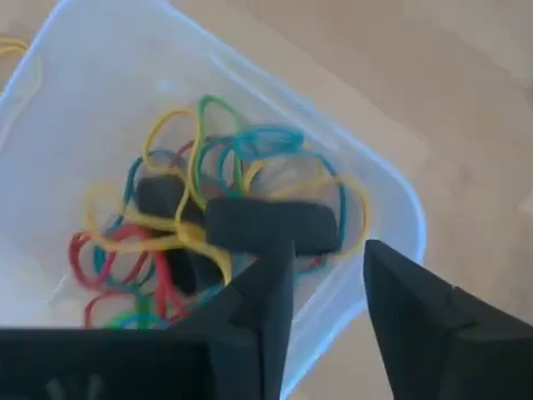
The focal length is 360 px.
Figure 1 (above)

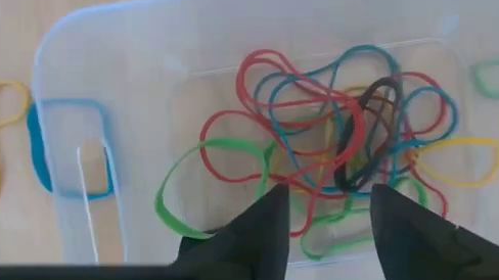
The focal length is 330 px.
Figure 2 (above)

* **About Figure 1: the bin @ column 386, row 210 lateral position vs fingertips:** 0.034 m right
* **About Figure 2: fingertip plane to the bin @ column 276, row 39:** 0.103 m
